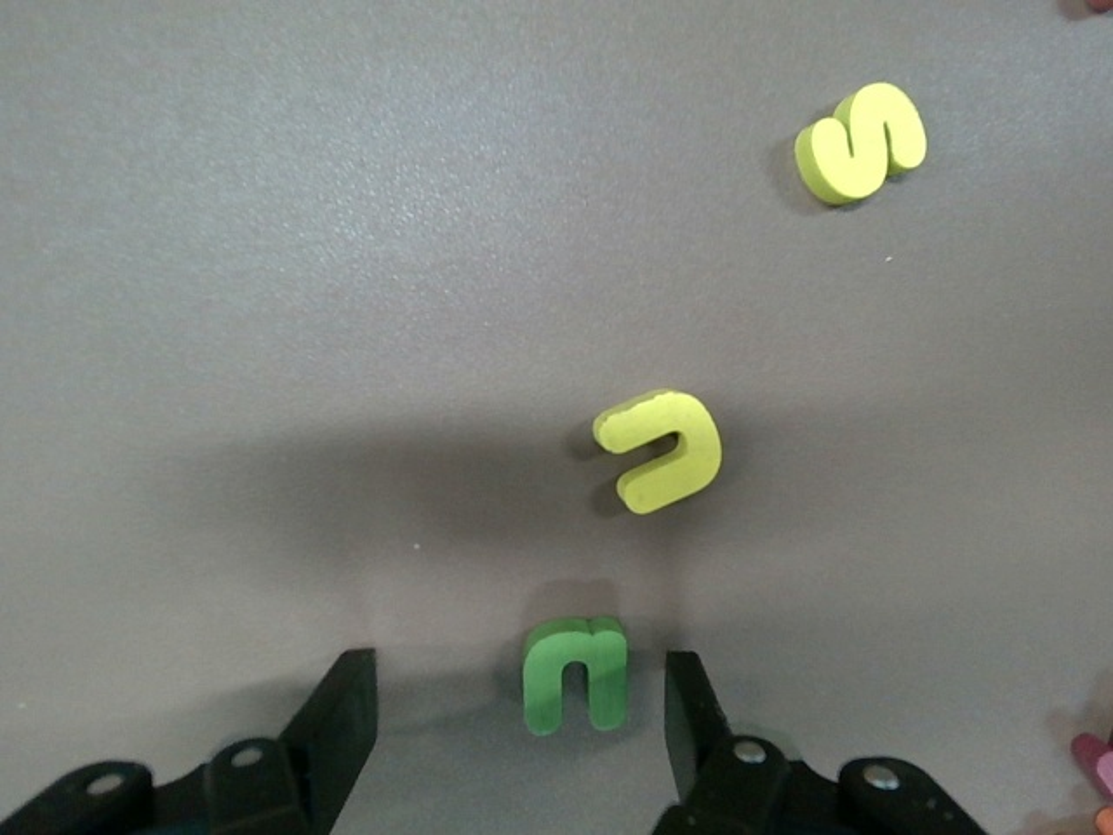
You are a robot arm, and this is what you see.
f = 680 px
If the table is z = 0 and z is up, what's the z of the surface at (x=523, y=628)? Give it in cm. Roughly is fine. about 0 cm
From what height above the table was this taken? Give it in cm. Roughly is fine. about 14 cm
